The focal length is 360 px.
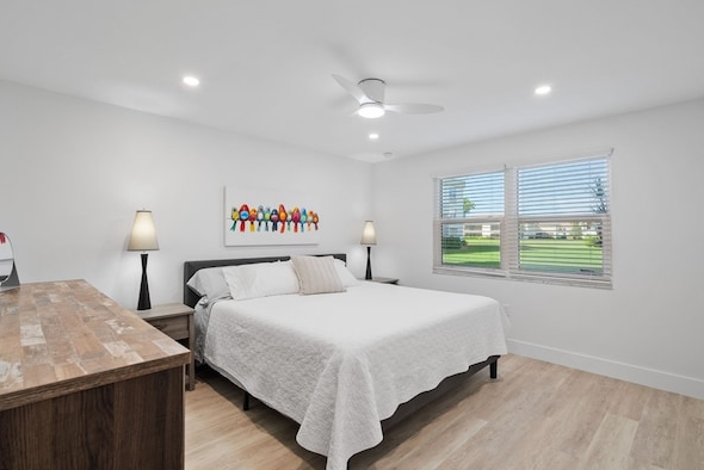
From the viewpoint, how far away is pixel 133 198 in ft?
10.3

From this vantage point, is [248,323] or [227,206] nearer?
[248,323]

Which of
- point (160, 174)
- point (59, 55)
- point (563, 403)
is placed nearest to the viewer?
point (59, 55)

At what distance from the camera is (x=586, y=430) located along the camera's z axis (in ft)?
7.79

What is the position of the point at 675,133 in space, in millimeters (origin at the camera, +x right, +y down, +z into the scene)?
(2706, -852, 2971)

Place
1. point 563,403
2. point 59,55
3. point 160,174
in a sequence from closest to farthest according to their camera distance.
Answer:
1. point 59,55
2. point 563,403
3. point 160,174

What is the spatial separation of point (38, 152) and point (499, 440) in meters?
3.87

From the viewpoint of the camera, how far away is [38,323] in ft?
3.87

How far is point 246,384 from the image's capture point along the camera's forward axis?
2454mm

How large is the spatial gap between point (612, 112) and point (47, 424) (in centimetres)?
414

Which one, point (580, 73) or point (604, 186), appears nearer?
point (580, 73)

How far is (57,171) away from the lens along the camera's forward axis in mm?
2786

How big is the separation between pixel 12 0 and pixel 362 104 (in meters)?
1.90

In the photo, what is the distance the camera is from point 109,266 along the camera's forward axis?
3.03m

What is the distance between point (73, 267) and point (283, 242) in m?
1.96

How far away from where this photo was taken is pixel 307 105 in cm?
304

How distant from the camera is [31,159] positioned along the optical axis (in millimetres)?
2677

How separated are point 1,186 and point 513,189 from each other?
457 centimetres

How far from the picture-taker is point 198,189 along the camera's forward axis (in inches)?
140

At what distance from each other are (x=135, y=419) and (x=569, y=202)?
155 inches

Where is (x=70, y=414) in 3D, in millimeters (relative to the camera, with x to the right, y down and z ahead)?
(-621, 397, 784)

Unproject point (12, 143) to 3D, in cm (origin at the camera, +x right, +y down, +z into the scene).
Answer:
(-249, -67, 261)
